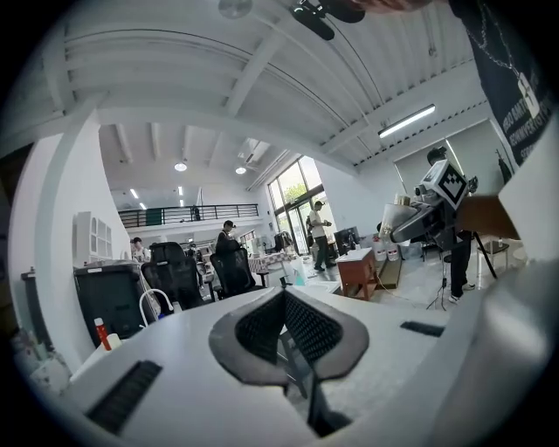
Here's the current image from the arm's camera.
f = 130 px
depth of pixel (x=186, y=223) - 18.0 ft
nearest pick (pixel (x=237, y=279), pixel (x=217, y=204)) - Pixel (x=237, y=279)
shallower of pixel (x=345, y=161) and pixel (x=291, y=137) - Pixel (x=291, y=137)
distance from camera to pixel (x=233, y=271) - 5.5 ft
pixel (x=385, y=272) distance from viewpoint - 7.2 ft
